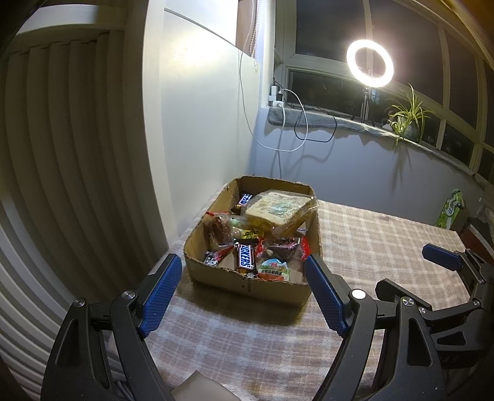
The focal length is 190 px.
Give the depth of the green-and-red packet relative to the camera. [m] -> 0.236 m.
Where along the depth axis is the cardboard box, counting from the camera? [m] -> 0.214 m.
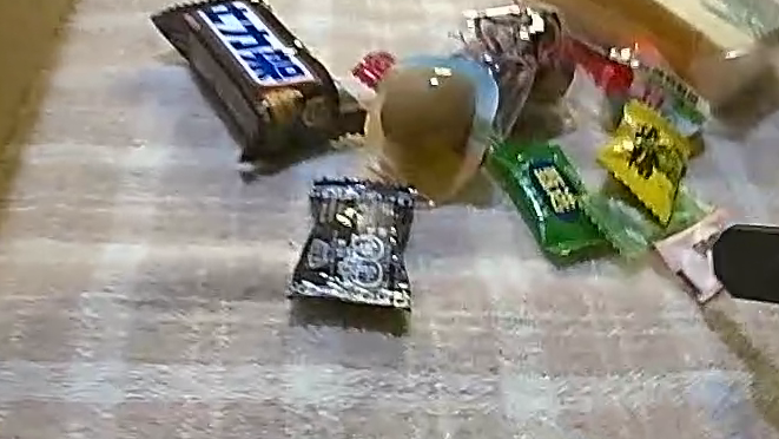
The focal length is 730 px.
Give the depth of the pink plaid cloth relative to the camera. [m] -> 0.141 m.
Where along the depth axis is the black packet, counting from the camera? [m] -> 0.172 m.
